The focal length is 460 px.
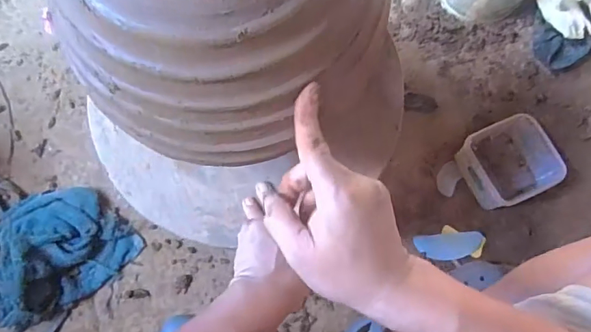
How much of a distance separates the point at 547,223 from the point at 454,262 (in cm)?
19.4

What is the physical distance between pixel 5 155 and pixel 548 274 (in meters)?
0.889

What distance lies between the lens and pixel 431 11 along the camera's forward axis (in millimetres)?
902

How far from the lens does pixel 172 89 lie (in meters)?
0.310

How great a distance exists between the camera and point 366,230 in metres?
0.328

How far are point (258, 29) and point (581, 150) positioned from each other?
0.802 m

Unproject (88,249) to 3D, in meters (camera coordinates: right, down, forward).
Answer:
(-0.353, 0.142, 0.784)

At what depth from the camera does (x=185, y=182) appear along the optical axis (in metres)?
0.561

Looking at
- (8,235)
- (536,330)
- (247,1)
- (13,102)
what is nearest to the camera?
(247,1)

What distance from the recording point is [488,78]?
2.884 feet

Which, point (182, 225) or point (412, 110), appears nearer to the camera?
point (182, 225)

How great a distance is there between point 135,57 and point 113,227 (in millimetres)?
576

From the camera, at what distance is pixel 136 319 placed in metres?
0.787

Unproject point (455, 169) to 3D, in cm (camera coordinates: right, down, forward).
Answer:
(29.0, 0.6, 83.4)

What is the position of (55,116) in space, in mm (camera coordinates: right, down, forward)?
(-457, -94, 872)

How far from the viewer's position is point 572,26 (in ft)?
2.636

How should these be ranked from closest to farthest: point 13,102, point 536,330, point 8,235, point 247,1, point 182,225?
point 247,1, point 536,330, point 182,225, point 8,235, point 13,102

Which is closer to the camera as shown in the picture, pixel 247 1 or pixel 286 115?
pixel 247 1

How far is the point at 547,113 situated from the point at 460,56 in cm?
19.7

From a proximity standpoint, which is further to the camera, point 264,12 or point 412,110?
point 412,110

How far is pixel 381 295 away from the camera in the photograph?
33.0cm

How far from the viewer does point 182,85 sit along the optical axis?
0.306 metres

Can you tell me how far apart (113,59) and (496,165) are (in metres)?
0.725
